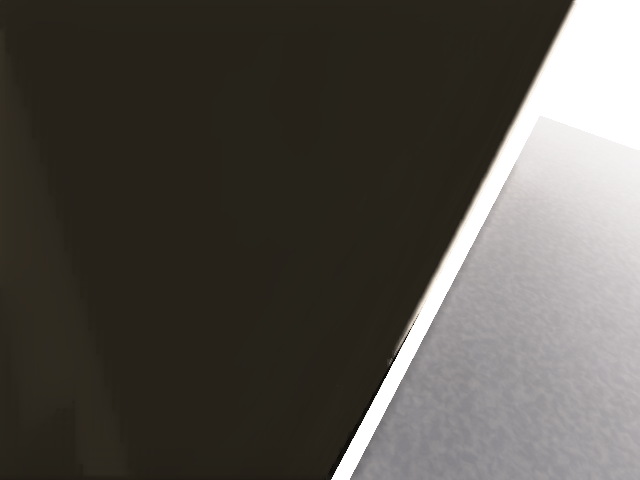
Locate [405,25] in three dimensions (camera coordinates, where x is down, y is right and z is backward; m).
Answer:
(-0.113, 0.045, -0.229)

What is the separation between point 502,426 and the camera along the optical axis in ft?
6.48

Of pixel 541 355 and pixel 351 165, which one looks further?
pixel 541 355

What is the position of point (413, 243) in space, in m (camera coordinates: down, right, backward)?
(0.006, 0.150, -0.700)

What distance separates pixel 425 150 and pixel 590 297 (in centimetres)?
287.0

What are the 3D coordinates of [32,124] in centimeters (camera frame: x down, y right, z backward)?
(-2.2, -5.5, -8.3)

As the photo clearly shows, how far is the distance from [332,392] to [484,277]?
91.00 inches

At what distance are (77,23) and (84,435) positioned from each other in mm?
127

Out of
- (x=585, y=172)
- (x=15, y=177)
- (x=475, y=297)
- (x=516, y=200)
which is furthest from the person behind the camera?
(x=585, y=172)

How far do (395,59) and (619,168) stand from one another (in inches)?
200.42

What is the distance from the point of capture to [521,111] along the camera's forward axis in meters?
2.06

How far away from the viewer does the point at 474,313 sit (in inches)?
97.93

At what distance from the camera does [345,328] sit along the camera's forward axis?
501 millimetres

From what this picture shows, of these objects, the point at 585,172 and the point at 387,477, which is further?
the point at 585,172

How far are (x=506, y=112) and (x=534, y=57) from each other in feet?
0.52

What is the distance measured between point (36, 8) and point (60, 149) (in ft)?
0.09

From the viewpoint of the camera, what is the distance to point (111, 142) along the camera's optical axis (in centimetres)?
10.0

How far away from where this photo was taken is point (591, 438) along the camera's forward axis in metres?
2.00

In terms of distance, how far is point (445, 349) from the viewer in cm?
225.6

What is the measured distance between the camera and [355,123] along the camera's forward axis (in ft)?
0.76

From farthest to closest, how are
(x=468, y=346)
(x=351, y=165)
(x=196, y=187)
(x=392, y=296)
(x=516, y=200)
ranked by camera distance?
(x=516, y=200) > (x=468, y=346) > (x=392, y=296) > (x=351, y=165) > (x=196, y=187)

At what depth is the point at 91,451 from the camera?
15.2 cm

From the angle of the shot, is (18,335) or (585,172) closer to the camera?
(18,335)
